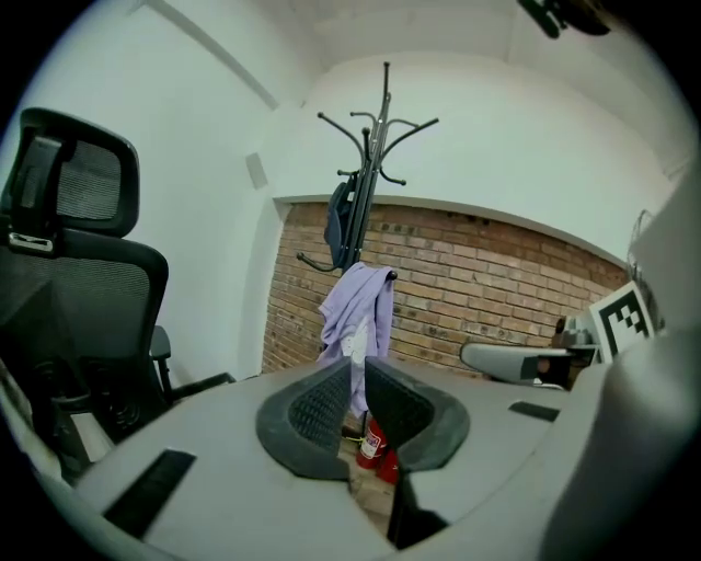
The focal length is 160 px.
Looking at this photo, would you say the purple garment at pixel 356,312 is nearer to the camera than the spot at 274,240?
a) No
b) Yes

b

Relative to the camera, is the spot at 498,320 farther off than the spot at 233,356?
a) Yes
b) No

b

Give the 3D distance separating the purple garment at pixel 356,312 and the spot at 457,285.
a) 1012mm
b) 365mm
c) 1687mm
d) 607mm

d

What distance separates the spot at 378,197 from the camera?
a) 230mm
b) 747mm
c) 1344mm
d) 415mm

b

